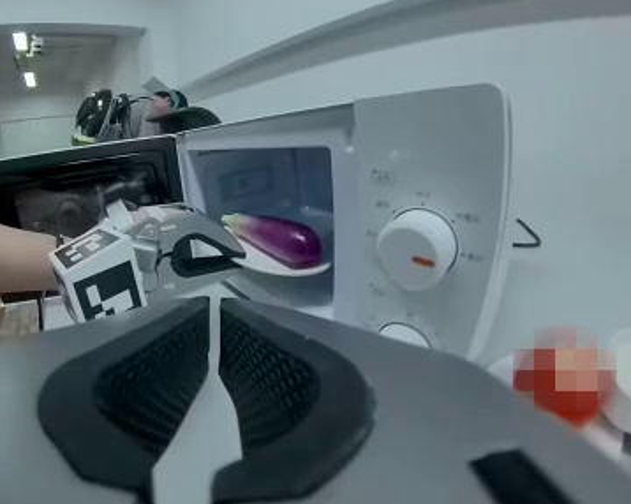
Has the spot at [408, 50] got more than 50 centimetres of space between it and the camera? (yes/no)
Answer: yes
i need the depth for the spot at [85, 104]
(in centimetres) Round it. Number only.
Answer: 93
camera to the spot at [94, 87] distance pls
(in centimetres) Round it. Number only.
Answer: 329
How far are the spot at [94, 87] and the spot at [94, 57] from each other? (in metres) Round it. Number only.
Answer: 0.78
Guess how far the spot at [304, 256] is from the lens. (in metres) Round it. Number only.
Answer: 0.31
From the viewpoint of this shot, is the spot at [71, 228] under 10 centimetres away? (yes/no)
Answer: no
